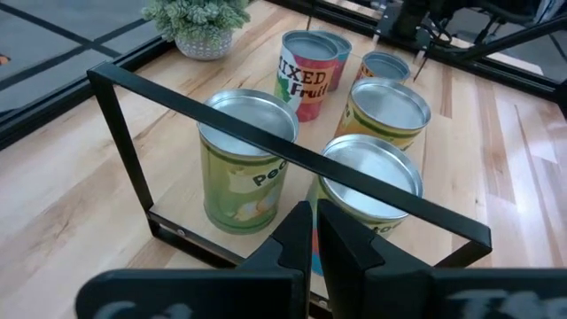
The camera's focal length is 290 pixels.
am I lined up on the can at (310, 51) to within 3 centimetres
no
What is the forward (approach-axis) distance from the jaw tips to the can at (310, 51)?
247 millimetres
